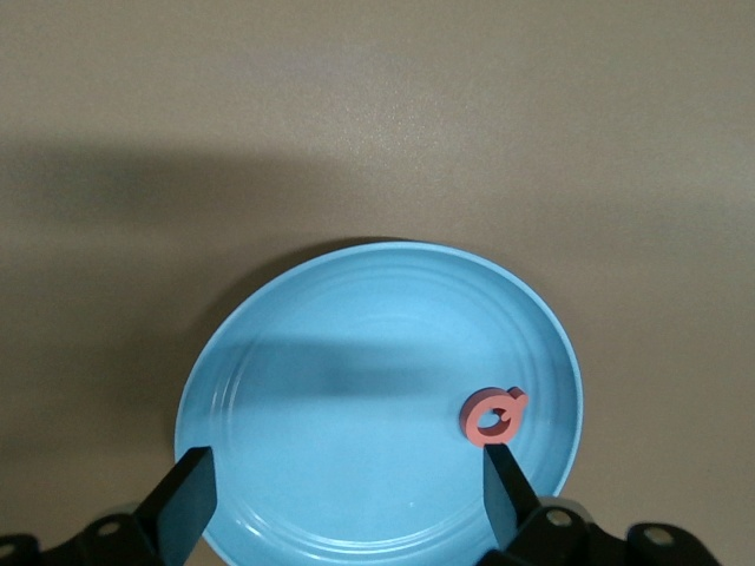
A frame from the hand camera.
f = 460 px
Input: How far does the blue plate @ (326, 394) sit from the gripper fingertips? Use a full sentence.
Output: The separation between the fingertips and the blue plate @ (326, 394) measures 6.6cm.
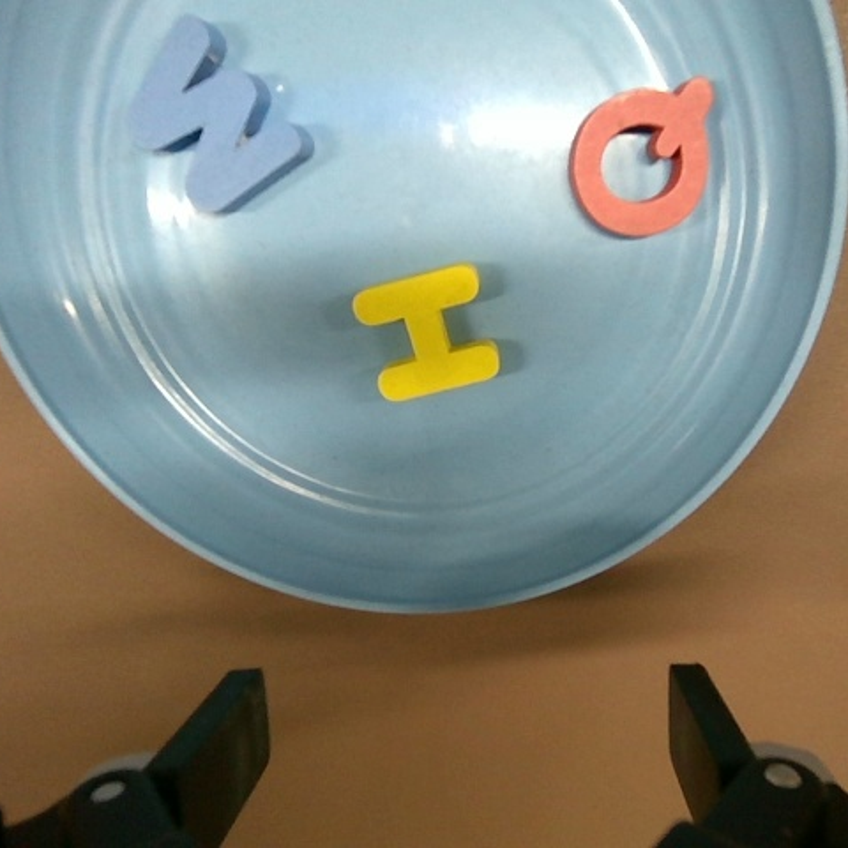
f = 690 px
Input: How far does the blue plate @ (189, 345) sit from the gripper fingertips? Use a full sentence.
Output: The separation between the fingertips and the blue plate @ (189, 345) measures 11.1cm.
